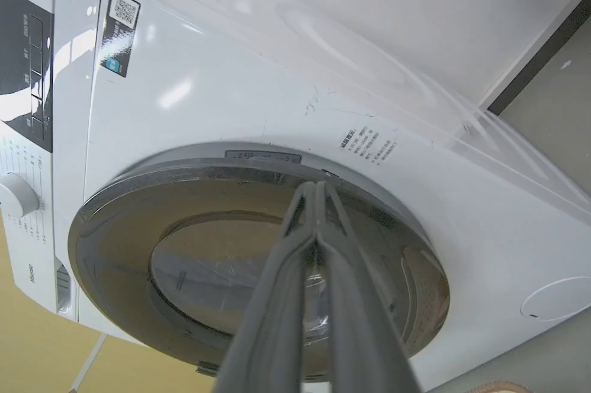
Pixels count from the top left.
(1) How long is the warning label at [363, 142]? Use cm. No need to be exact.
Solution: about 5 cm
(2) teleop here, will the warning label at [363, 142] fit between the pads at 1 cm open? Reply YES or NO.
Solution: NO
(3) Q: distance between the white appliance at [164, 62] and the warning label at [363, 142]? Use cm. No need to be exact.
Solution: about 18 cm
